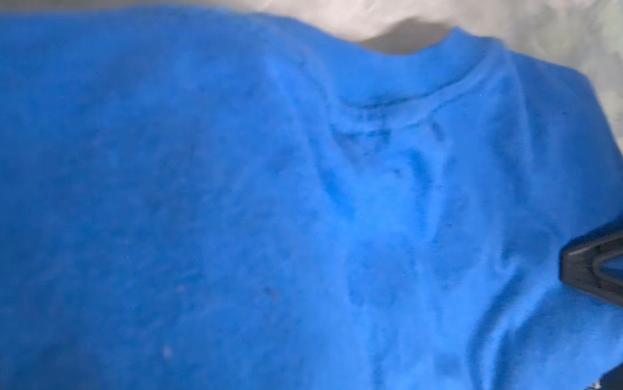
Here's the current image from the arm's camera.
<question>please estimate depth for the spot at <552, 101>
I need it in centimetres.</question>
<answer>20.0cm from the camera.</answer>
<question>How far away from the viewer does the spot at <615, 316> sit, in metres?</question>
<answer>Roughly 0.176m.</answer>
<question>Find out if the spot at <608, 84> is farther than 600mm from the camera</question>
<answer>no</answer>
